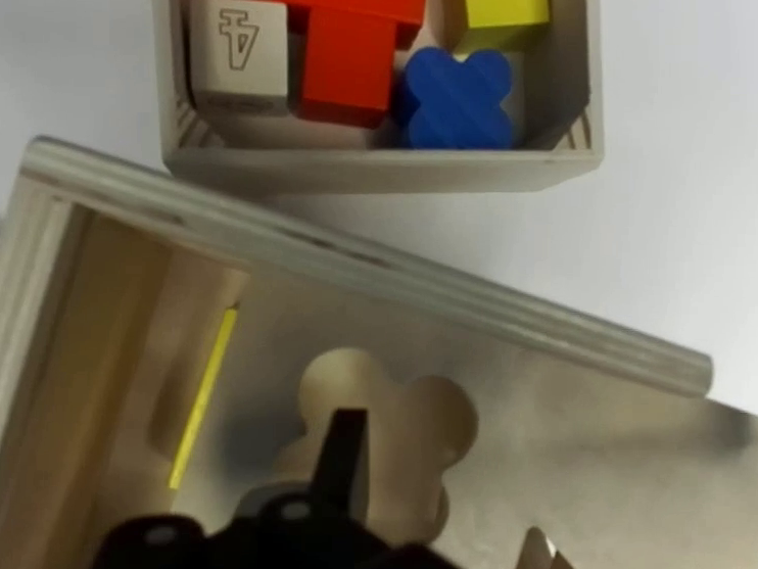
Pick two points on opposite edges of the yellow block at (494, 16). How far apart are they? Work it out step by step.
Actual size ≈ 3.6 cm
Opposite edges: (446, 16), (550, 16)
Size in the image = 550 - 446 = 104 px
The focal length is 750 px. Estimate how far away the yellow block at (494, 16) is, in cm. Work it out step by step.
Distance = focal length · actual size / size in the image = 750 · 3.6 / 104 = 26.0 cm
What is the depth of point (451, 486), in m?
0.168
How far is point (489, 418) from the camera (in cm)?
16.6
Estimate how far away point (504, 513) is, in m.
0.168
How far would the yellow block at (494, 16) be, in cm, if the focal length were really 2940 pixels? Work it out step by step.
Distance = focal length · actual size / size in the image = 2940 · 3.6 / 104 = 101.8 cm
